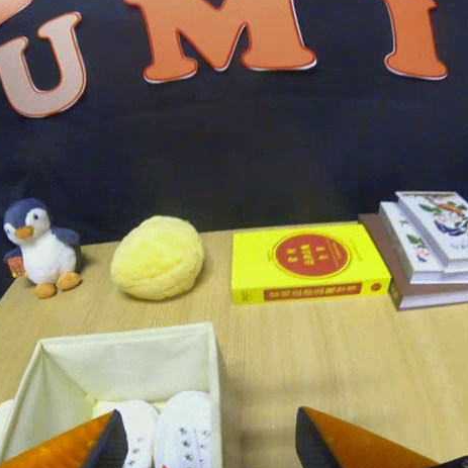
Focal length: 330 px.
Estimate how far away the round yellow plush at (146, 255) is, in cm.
57.5
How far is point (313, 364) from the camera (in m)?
0.423
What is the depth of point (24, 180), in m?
0.845
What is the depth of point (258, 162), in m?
0.712
